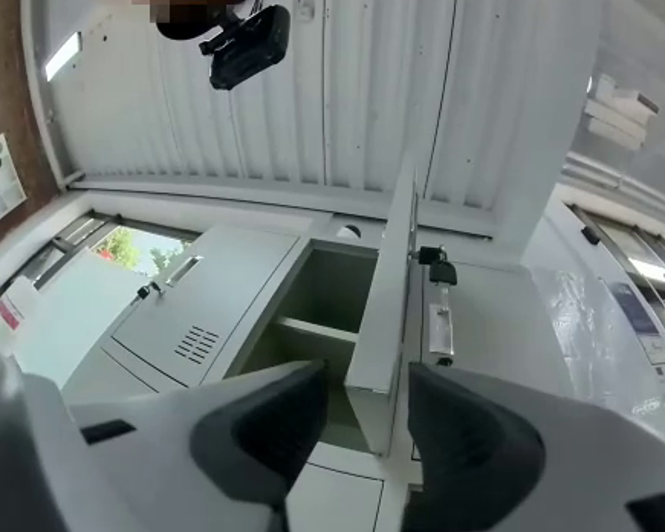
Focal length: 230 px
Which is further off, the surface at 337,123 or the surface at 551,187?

surface at 337,123

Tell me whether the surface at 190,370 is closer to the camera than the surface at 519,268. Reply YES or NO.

YES

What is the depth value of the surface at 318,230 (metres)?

1.427

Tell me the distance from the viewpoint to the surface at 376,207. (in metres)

1.440

